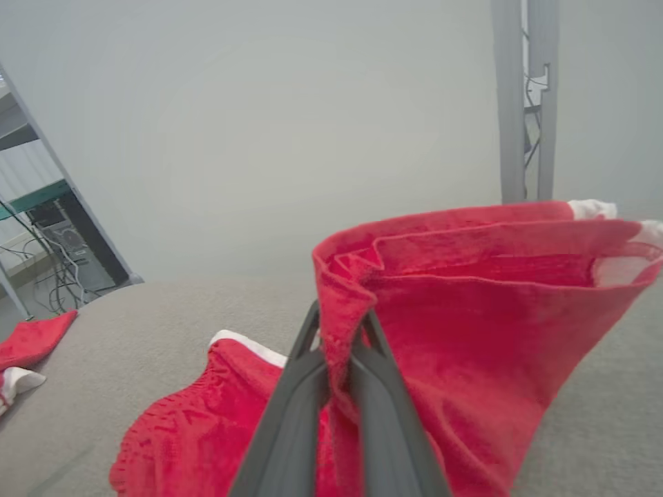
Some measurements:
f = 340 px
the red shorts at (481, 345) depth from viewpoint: 13.1 centimeters
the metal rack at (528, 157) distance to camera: 50.7 centimeters
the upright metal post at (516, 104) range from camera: 48.0 centimeters
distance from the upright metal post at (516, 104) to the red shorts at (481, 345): 46.5 centimeters
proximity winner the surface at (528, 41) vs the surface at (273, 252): the surface at (528, 41)
